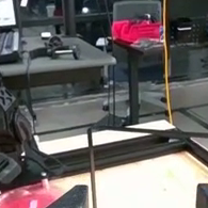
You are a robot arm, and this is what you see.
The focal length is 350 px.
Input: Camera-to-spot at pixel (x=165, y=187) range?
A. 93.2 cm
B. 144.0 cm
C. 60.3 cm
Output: C. 60.3 cm
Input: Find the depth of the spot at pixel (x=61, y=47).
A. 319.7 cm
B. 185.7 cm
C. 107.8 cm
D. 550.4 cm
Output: C. 107.8 cm
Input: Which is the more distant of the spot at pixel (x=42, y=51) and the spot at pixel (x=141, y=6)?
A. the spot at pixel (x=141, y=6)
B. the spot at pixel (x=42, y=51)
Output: A. the spot at pixel (x=141, y=6)
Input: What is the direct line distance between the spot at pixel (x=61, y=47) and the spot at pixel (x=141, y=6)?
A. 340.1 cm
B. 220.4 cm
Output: B. 220.4 cm
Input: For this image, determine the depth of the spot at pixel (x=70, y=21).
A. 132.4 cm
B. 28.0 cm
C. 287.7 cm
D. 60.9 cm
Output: A. 132.4 cm
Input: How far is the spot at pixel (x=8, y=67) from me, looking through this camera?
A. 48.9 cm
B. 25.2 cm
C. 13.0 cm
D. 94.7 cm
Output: D. 94.7 cm
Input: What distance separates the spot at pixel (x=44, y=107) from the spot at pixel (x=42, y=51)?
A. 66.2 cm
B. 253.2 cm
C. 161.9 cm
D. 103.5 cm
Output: B. 253.2 cm
